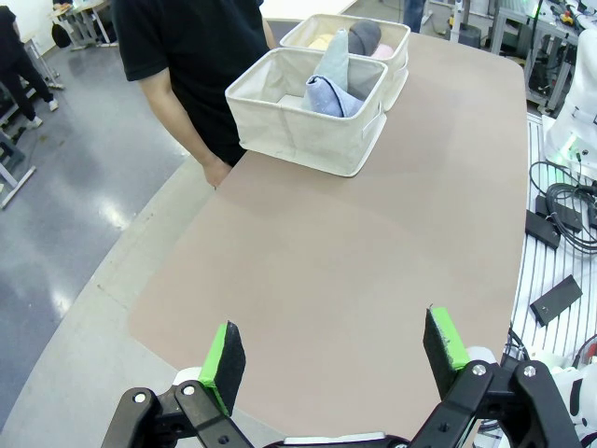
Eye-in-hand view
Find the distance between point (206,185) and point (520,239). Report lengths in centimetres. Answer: 169.0 cm
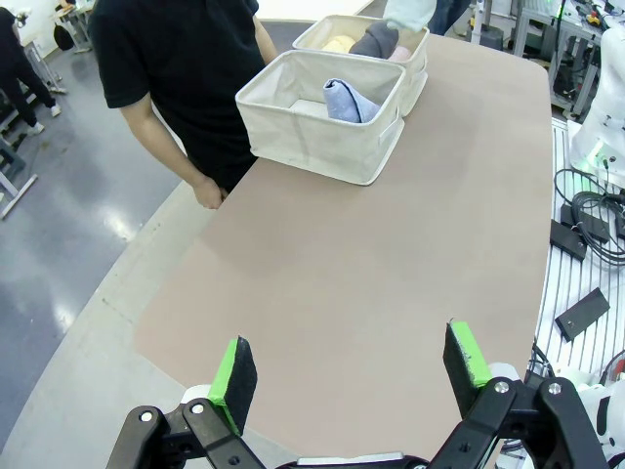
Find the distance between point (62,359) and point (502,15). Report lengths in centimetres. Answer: 505.6 cm
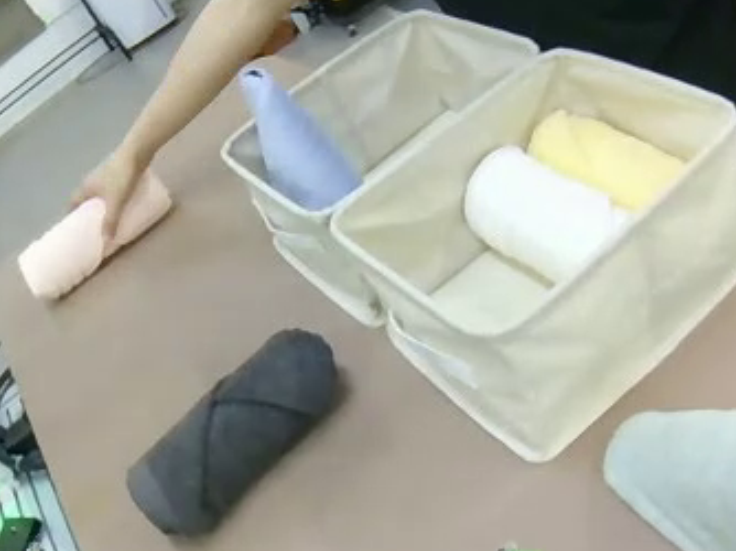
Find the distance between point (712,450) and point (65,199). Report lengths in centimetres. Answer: 322.2 cm
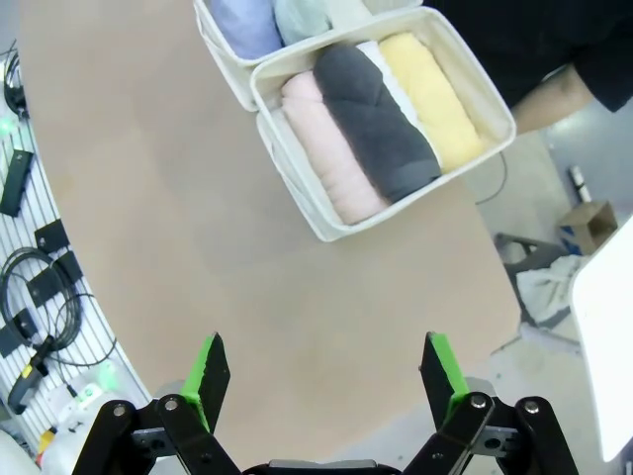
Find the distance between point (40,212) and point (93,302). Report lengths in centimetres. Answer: 23.7 cm
